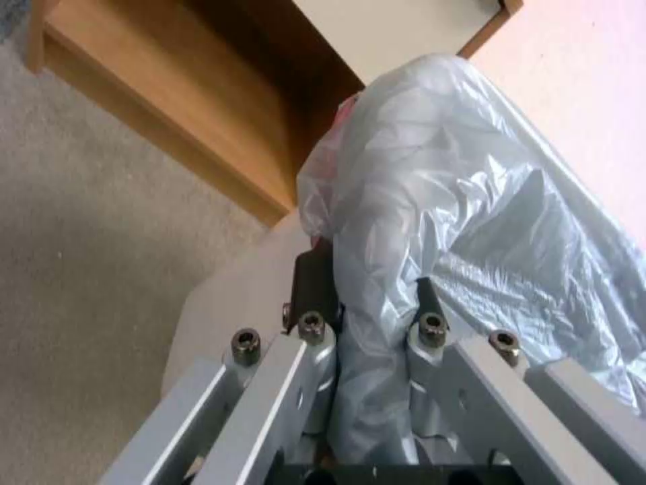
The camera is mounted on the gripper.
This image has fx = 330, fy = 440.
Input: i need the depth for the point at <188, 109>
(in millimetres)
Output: About 472mm.
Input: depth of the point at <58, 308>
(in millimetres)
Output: About 353mm.
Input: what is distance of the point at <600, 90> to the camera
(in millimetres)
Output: About 734mm.
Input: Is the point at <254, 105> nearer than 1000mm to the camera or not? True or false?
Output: True.
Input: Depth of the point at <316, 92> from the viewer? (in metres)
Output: About 0.656m.
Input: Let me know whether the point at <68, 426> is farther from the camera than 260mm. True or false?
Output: True.
